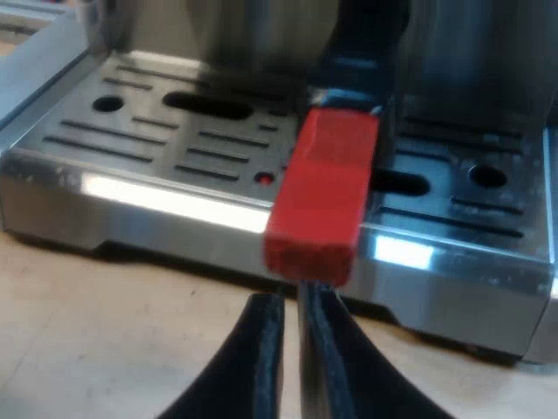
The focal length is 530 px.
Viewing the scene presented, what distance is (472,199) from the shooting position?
0.876 ft

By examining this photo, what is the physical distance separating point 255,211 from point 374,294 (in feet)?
0.230

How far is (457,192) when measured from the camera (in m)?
0.270

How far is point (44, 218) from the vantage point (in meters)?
0.293

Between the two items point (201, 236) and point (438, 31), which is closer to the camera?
point (201, 236)

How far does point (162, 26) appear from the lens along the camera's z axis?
34.3 cm

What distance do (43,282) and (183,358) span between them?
0.318 feet

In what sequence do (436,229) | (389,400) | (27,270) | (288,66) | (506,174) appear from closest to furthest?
(389,400) < (436,229) < (506,174) < (27,270) < (288,66)

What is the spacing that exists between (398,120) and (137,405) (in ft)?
0.679

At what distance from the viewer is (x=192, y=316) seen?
0.925ft

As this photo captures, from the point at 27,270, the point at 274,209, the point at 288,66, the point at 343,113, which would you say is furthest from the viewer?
the point at 288,66

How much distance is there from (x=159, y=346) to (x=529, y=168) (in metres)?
0.213

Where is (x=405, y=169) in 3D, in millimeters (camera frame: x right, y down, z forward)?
(64, -26, 284)

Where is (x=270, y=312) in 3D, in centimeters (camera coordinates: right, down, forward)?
(-0.3, 1.8, 10.4)

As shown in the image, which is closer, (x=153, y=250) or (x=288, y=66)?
(x=153, y=250)

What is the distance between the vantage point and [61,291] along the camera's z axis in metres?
0.294

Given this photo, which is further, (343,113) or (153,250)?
(153,250)

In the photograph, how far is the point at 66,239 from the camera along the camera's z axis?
29.8 cm

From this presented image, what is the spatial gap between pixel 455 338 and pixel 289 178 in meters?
0.160

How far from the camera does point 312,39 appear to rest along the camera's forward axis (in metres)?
0.321

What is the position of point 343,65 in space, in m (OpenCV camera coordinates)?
(0.017, -0.045, 0.156)

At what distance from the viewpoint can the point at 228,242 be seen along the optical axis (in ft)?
0.869

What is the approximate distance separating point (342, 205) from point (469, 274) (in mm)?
133
